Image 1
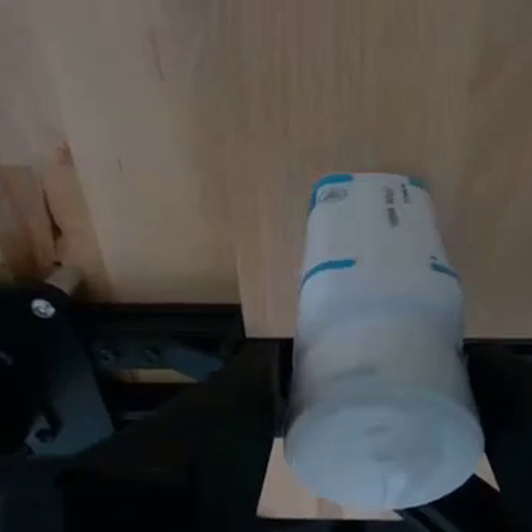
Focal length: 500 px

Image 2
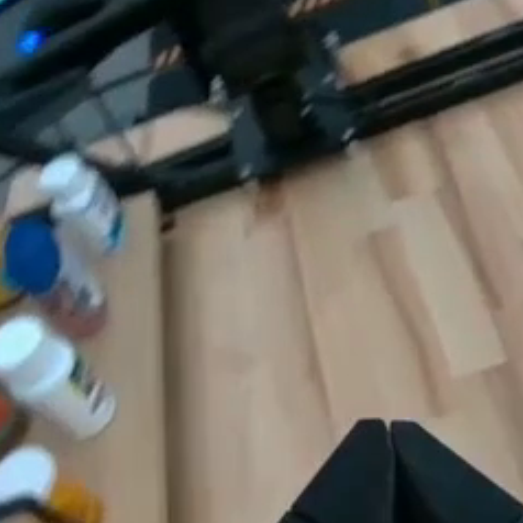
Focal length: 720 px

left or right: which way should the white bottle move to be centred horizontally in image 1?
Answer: left
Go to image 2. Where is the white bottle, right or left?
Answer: left
